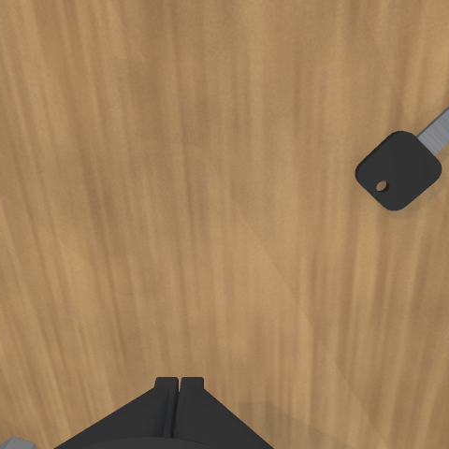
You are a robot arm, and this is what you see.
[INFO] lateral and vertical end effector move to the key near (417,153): right: 7.6 centimeters, up: 8.6 centimeters
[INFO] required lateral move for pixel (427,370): right
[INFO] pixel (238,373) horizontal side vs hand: right
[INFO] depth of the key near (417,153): 10.8 centimeters
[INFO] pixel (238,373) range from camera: 14.9 centimeters
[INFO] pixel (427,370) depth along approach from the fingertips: 1.3 centimeters
